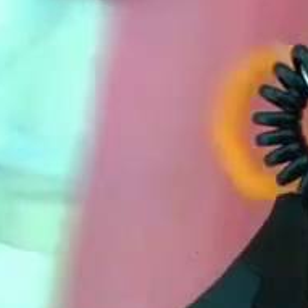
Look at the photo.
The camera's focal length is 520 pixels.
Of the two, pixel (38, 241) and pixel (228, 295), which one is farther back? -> Pixel (38, 241) sits farther back.
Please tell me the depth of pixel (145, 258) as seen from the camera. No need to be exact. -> It's about 217 mm away.
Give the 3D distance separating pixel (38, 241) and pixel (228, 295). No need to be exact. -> roughly 192 mm
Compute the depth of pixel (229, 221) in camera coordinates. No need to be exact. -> 198 mm.
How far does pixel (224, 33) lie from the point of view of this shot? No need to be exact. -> Its depth is about 210 mm.
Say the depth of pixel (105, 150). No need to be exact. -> Pixel (105, 150) sits about 234 mm away.
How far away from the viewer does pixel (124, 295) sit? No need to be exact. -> About 220 mm.
